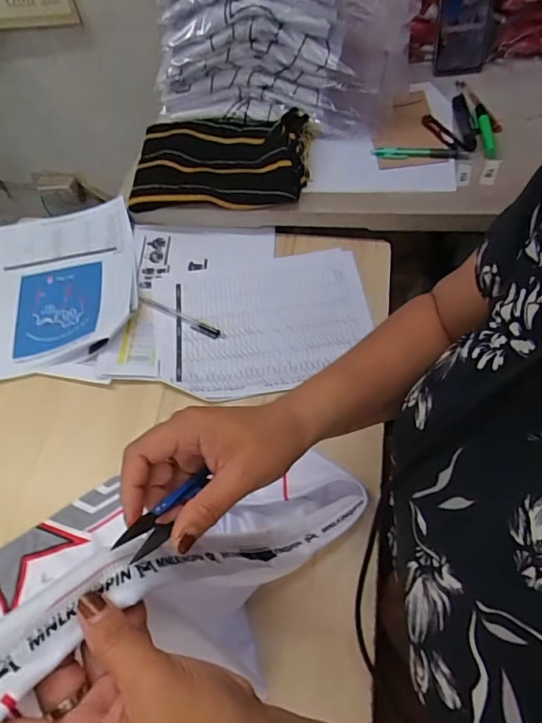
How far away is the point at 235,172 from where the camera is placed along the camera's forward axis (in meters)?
0.718

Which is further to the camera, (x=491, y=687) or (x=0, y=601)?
(x=0, y=601)

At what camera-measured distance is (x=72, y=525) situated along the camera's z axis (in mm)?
510

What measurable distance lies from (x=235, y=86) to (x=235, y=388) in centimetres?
48.2

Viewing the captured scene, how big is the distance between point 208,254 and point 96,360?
22.6cm

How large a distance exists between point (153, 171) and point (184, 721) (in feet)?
2.268

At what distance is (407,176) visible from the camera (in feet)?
2.301

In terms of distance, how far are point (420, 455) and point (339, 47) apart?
650 millimetres

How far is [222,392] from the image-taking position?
58.7cm

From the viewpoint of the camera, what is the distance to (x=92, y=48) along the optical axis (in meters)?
1.191

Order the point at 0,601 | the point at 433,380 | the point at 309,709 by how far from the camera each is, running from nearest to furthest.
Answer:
the point at 433,380 → the point at 309,709 → the point at 0,601

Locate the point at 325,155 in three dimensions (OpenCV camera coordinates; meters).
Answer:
(0.084, -0.316, 0.736)

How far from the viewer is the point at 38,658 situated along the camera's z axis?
225 mm

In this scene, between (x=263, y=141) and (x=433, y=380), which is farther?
(x=263, y=141)

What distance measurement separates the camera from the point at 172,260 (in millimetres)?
709

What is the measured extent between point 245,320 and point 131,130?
1.167 meters

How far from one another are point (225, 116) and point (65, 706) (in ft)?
2.533

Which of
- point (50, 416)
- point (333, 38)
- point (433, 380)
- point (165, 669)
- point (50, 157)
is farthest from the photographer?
point (50, 157)

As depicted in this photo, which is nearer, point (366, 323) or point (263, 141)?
point (366, 323)

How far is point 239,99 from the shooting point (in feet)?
2.459

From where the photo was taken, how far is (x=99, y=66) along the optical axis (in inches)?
49.36

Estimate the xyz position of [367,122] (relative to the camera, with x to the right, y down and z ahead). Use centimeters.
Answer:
(14.9, -36.9, 74.0)

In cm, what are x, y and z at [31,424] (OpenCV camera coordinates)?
(-29.4, 7.8, 59.0)
